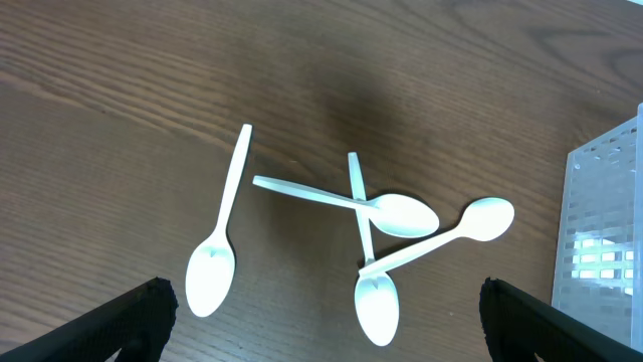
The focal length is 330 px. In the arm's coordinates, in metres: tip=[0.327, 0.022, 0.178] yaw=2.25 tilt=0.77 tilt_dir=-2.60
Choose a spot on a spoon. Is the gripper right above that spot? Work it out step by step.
Spoon: at (211, 264)
Going straight down, the gripper lands at: (292, 288)
Offset right in the picture ≈ -0.067 m
Offset up in the picture ≈ 0.017 m
Picture right, in the arm's axes = (cos(yaw), sin(yaw)) = (cos(2.25), sin(2.25)) = (-0.628, 0.778)
Picture up, in the arm's axes = (-sin(yaw), cos(yaw)) = (-0.778, -0.628)
Move = offset right × picture right + offset up × picture up = -0.067 × (-0.628, 0.778) + 0.017 × (-0.778, -0.628) = (0.029, -0.063) m
Target = tip + move = (0.327, 0.022) + (0.029, -0.063) = (0.356, -0.041) m
Length of the move = √(0.029² + (-0.063)²) = 0.069 m
Lined up (within 0.02 m)? 0.069 ≥ 0.02, so no
